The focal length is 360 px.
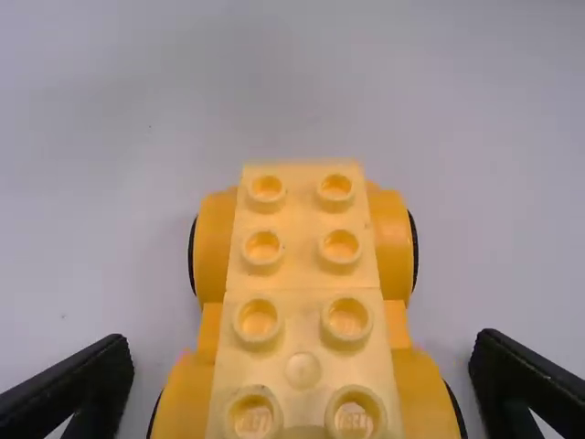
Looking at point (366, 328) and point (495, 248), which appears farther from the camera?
point (495, 248)

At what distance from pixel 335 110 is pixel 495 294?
10.9 cm

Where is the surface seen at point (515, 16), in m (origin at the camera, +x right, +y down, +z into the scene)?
(0.144, -0.139, 0.237)

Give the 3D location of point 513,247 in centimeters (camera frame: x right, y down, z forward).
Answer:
(7.5, 0.9, 12.5)

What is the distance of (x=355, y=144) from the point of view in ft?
0.521

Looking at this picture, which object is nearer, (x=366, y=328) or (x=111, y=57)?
(x=366, y=328)

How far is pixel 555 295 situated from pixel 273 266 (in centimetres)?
9.7

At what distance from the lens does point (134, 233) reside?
13.0 cm

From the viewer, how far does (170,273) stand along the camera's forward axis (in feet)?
0.394

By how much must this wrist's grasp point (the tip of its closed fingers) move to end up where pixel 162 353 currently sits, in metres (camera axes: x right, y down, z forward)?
(-0.041, 0.004, 0.009)

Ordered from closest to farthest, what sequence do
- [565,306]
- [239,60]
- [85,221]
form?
[565,306]
[85,221]
[239,60]

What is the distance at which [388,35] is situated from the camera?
8.74 inches

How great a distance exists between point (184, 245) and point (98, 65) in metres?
0.147

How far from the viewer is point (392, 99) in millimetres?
180

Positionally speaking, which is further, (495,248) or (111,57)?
(111,57)

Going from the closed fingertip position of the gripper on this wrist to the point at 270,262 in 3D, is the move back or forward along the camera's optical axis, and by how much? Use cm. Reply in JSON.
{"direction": "back", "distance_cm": 2.1}

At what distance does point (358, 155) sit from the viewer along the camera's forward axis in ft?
0.506

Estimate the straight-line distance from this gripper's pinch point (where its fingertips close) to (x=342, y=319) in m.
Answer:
0.031

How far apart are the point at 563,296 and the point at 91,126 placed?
0.205 meters

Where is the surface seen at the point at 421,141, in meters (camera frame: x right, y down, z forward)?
(0.054, -0.037, 0.160)

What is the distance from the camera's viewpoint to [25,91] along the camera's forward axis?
0.189m

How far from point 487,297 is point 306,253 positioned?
0.231 ft

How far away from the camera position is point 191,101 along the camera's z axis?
0.593 feet

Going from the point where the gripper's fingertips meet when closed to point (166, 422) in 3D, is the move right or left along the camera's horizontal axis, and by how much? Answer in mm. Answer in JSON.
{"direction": "left", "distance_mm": 24}

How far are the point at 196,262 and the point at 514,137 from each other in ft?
0.493

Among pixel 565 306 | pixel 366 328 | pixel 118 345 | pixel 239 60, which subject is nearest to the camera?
pixel 366 328

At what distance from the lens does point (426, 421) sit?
0.203 feet
